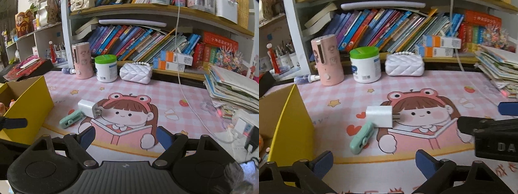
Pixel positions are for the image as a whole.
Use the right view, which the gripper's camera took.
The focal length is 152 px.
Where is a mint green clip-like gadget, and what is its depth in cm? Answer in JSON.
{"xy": [361, 138], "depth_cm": 27.3}
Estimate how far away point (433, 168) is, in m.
0.105
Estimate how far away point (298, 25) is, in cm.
43.5
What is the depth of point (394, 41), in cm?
56.5
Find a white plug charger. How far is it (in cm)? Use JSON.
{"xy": [380, 117], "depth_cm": 30.0}
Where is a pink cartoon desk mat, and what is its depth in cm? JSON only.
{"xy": [415, 81], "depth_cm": 46.9}
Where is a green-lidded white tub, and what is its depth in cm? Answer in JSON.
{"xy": [365, 65], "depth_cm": 44.0}
